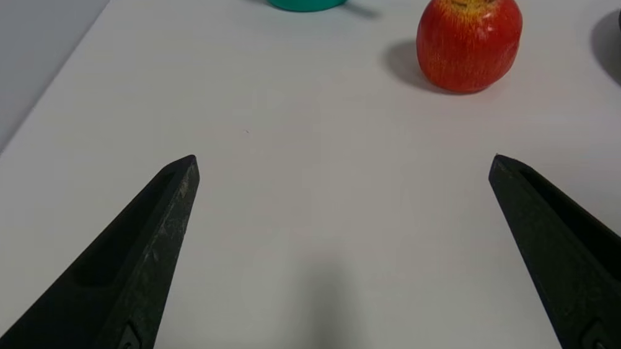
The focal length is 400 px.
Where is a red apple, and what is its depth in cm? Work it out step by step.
Position in the image: (470, 23)
Endpoints: (418, 26), (518, 46)
Apparent span = √((518 − 418)² + (46 − 26)²) = 102 px
Physical span ≈ 7.4 cm
Distance from the camera = focal length × physical span ÷ apparent span = 400 × 7.4 ÷ 102 = 29.0 cm
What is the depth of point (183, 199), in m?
0.109
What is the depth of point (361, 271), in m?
0.233
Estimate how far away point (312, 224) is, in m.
0.256
